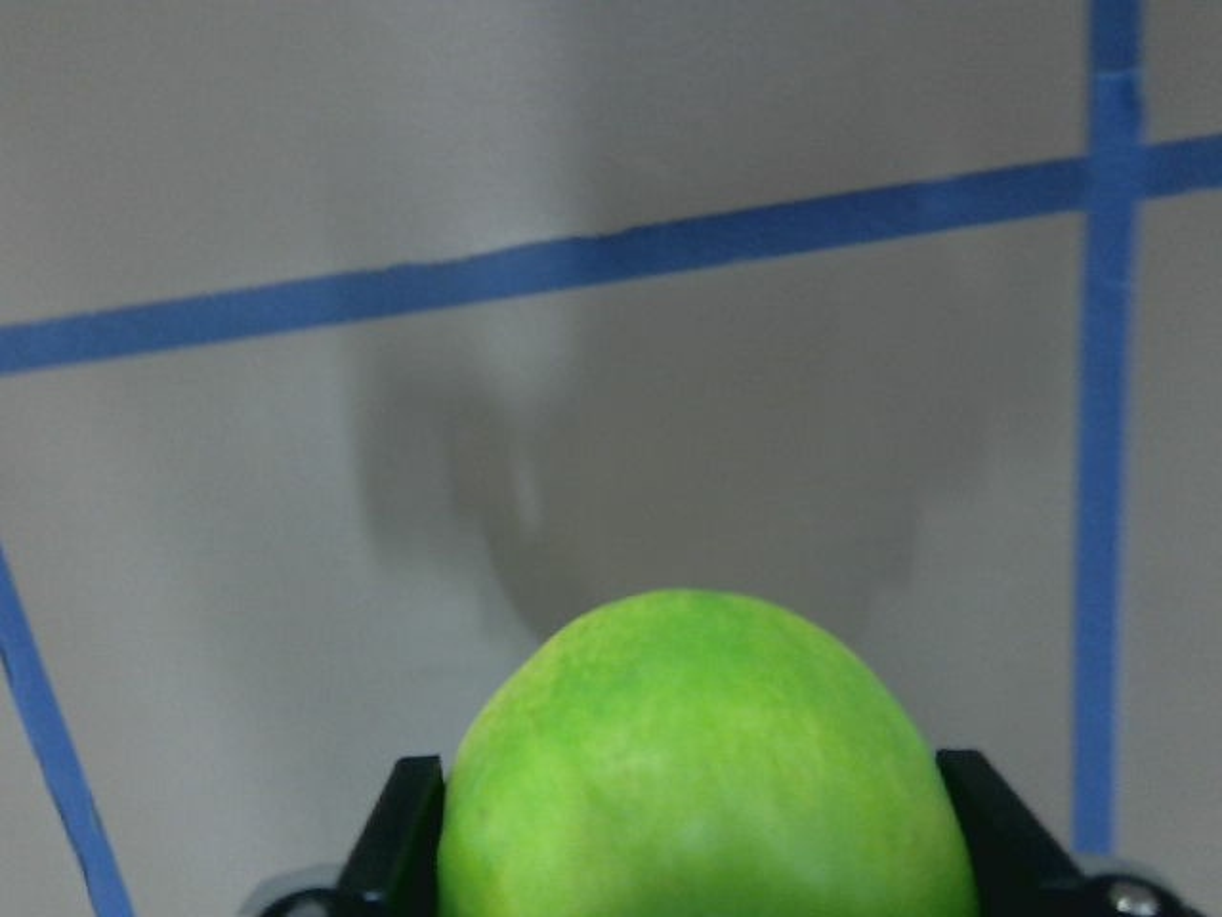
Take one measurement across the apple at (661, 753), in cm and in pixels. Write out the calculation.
Physical span ~ 7.7 cm
Edge pixels: (457, 753), (930, 753)
Span in pixels = 930 - 457 = 473 px
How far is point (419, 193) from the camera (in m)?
0.190
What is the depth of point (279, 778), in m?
0.231
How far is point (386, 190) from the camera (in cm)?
19.0
